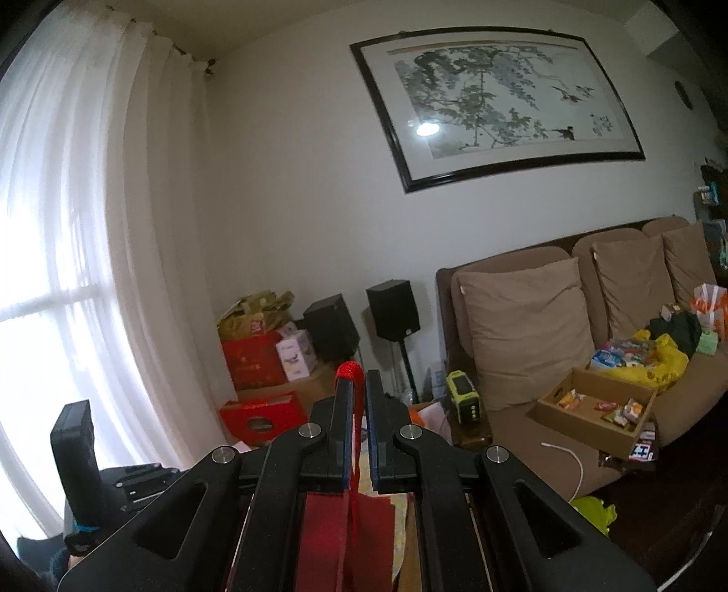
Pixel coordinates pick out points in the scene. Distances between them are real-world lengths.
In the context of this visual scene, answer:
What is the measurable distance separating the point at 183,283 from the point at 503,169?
1.475m

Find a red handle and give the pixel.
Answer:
(349, 370)

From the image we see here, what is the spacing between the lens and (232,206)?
129.5 centimetres

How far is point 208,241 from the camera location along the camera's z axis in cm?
115.0

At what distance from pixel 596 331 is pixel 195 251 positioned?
170.3 centimetres

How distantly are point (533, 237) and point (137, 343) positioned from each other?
1645 mm

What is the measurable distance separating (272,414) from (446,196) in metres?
1.177

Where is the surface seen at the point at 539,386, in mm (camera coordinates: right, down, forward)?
(647, 302, 806)

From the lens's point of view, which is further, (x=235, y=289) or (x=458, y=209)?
(x=235, y=289)

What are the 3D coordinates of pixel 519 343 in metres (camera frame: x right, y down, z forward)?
(0.580, 0.150, 0.874)

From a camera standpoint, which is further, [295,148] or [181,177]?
[295,148]

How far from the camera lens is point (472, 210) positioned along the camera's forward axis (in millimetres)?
1172

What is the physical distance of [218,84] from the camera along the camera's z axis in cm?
115.9

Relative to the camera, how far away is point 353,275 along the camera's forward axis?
51.86 inches

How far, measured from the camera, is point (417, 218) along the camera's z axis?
4.020 ft

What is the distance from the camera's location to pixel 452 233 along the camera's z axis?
3.965 feet

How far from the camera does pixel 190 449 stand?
0.700 metres
